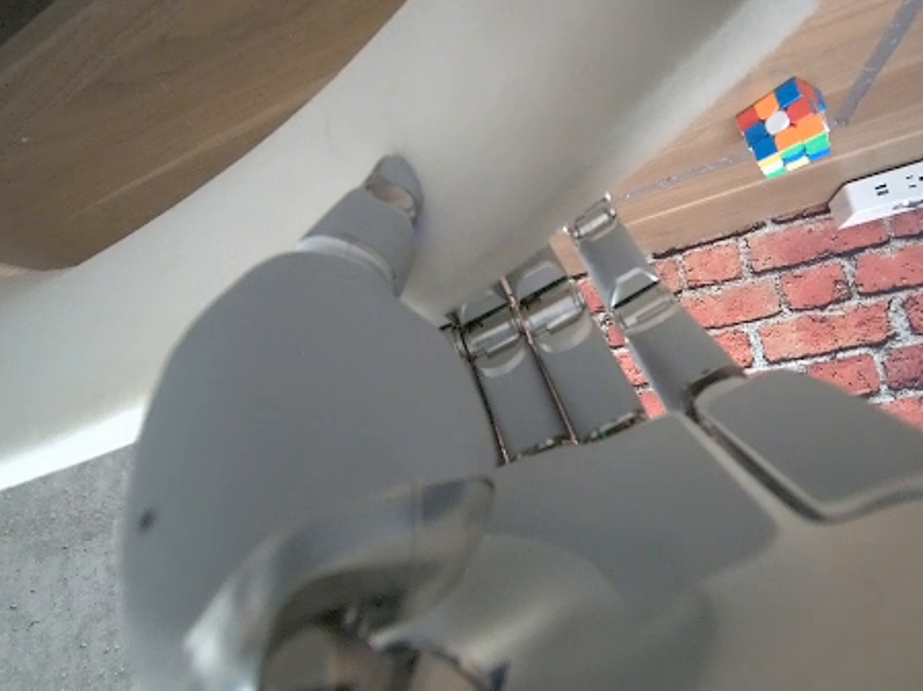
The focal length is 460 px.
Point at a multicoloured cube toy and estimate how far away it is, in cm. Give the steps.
Position in the image: (784, 122)
Endpoints: (771, 93), (806, 163)
Size in pixels = sqrt((806 - 771)**2 + (163 - 93)**2) = 78 px
Physical size ~ 7.0 cm
Distance from the camera = focal length * physical size / size in pixels = 460 * 7.0 / 78 = 41.3 cm
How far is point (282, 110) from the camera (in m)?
0.345
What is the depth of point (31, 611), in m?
0.763
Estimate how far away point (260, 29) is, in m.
0.280
